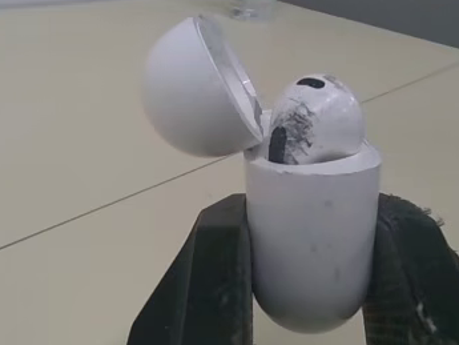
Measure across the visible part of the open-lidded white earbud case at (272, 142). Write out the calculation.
True size ≈ 4.7 cm
Opposite edges: (197, 17), (364, 297)
Size in pixels = √((364 − 197)² + (297 − 17)²) = 326 px
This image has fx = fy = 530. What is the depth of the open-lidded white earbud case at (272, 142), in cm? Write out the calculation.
Distance = focal length × true size / size in pixels = 530 × 4.7 / 326 = 7.6 cm
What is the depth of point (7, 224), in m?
0.243
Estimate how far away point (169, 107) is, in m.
0.074
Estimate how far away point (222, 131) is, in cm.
7.4
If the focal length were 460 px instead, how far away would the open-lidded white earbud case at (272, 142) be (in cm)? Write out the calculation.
Distance = focal length × true size / size in pixels = 460 × 4.7 / 326 = 6.6 cm
